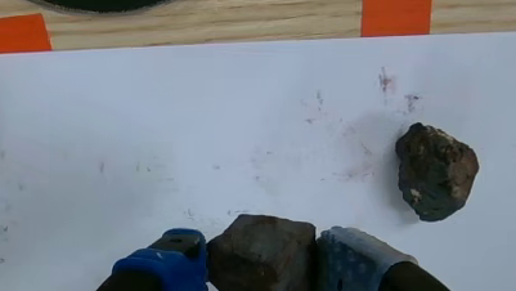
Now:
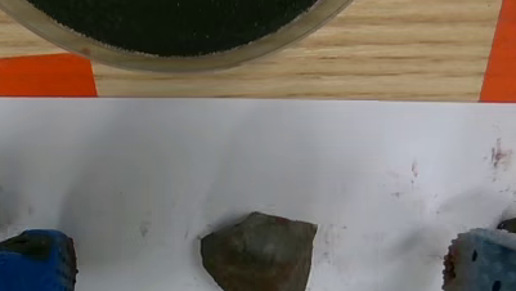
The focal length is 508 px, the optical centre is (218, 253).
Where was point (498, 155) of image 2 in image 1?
[385, 80]
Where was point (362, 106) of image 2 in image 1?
[268, 46]
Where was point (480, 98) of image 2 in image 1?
[361, 34]
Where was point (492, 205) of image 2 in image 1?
[388, 125]
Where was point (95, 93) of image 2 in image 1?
[50, 47]
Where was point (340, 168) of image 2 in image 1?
[257, 99]
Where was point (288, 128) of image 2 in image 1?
[211, 68]
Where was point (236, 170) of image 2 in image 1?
[172, 107]
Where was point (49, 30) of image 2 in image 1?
out of view
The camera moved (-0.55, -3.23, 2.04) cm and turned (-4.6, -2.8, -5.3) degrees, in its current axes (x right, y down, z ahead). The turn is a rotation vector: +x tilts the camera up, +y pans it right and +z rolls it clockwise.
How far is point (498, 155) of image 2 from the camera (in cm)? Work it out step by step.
Match in image 1: (385, 80)
Lens distortion: small
With the camera's turn undone = (385, 80) rotated by (4.6, 2.8, 5.3) degrees = (437, 48)
Shift in y = 48 − 155 = -107 px
Pixels from centre = 48 − 253 = -205 px
Depth = (focal length × move down − pixels from centre × move ahead) ÷ shift = (508 × (-3.23) − (-205) × 2.04) ÷ (-107) = (-1640.84 − (-418.2)) ÷ (-107) = -1222.64 ÷ (-107) = 11.4 cm
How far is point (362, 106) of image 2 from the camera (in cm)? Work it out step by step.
Match in image 1: (268, 46)
Lens distortion: small
With the camera's turn undone = (268, 46) rotated by (4.6, 2.8, 5.3) degrees = (317, 2)
Shift in y = 2 − 106 = -104 px
Pixels from centre = 2 − 253 = -251 px
Depth = (focal length × move down − pixels from centre × move ahead) ÷ shift = (508 × (-3.23) − (-251) × 2.04) ÷ (-104) = (-1640.84 − (-512.04)) ÷ (-104) = -1128.8 ÷ (-104) = 10.9 cm
